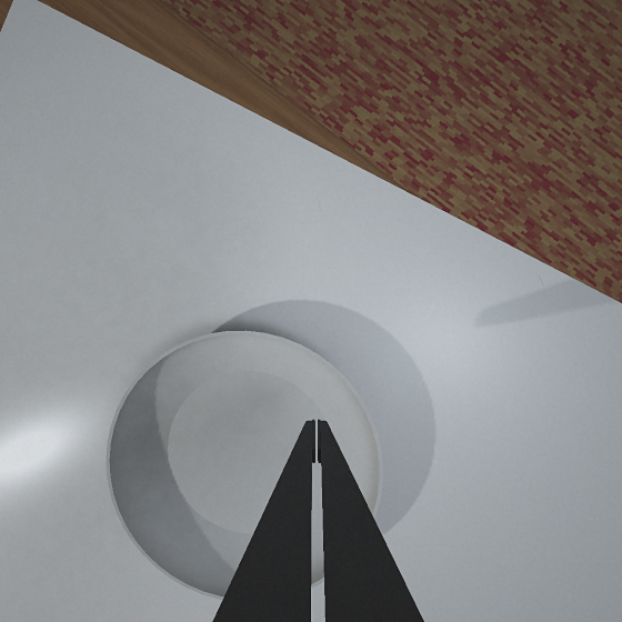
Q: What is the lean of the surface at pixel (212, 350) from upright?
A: 59 degrees
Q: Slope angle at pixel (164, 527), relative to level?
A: 29 degrees
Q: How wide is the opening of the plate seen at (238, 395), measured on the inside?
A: 13 cm
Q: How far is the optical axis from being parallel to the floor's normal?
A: 4 degrees
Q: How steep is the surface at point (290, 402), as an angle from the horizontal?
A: 0 degrees
